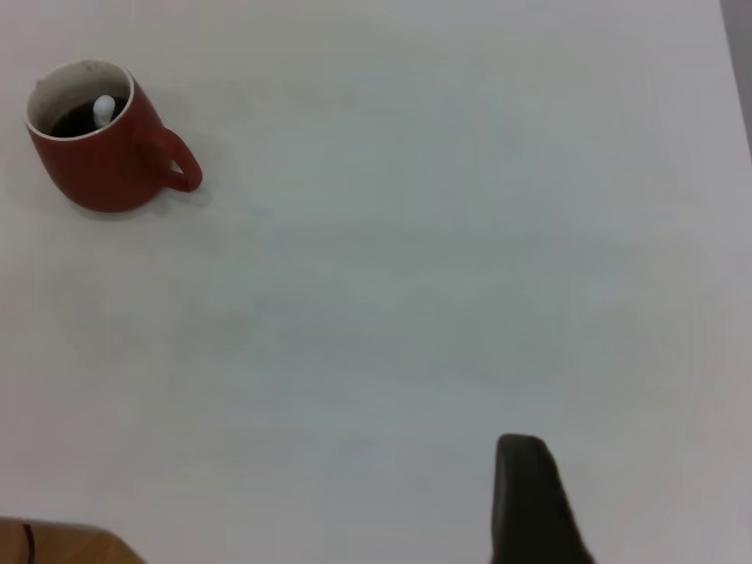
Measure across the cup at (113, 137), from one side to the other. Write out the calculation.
True span ~ 9.6 cm
Opposite edges: (55, 183), (153, 107)
Span in pixels = sqrt((153 - 55)**2 + (183 - 107)**2) = 124 px
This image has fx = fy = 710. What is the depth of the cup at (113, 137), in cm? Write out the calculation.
Distance from the camera = focal length * true span / span in pixels = 710 * 9.6 / 124 = 55.0 cm
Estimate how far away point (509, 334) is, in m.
0.522
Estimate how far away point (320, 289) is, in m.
0.542
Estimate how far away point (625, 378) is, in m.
0.504
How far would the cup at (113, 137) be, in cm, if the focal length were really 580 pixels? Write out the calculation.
Distance from the camera = focal length * true span / span in pixels = 580 * 9.6 / 124 = 44.9 cm
